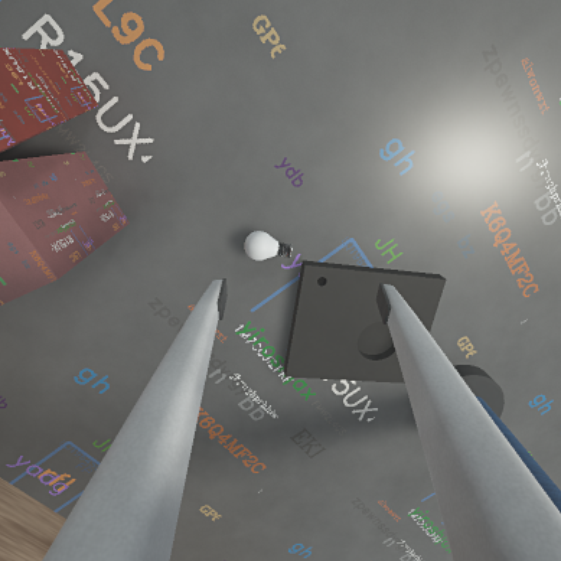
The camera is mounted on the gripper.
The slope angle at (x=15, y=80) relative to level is 90°.
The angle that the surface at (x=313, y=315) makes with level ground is 0°.
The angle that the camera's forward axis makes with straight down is 24°.
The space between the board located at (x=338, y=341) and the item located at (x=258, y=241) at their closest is 15 mm.
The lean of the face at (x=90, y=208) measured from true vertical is 0°.
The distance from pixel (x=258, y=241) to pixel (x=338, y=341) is 123 mm.
